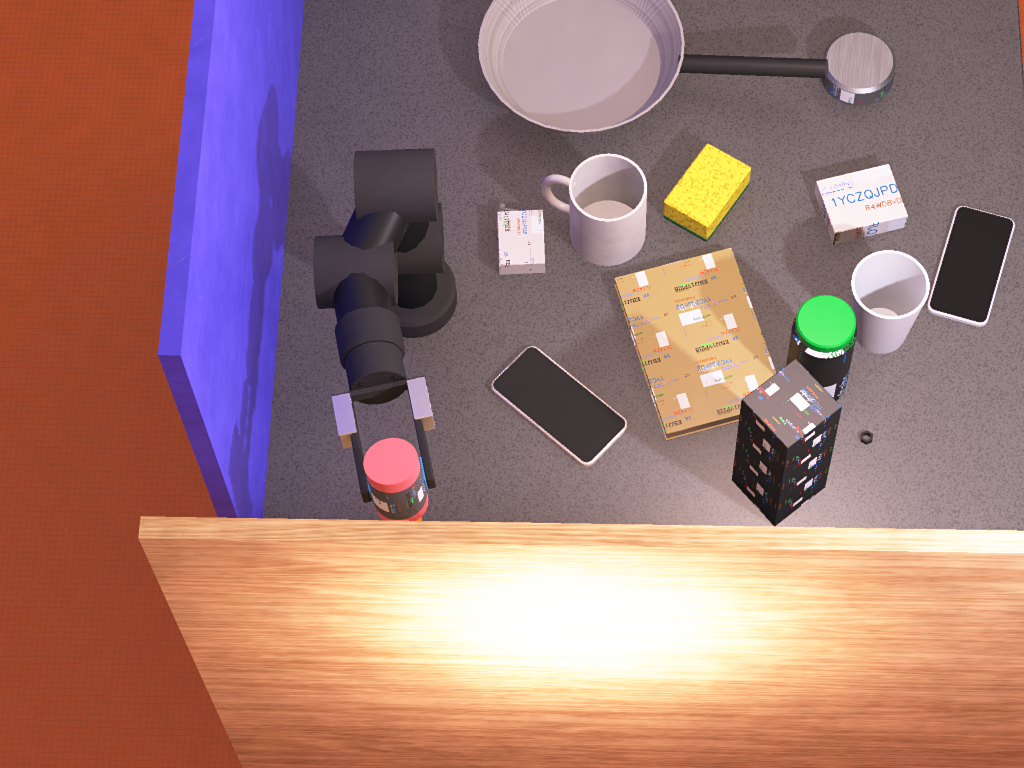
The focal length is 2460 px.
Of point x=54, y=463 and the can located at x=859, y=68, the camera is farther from point x=54, y=463.
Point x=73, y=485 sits 361cm from the camera.
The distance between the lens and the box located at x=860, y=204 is 277cm.
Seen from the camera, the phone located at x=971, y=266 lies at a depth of 276cm.
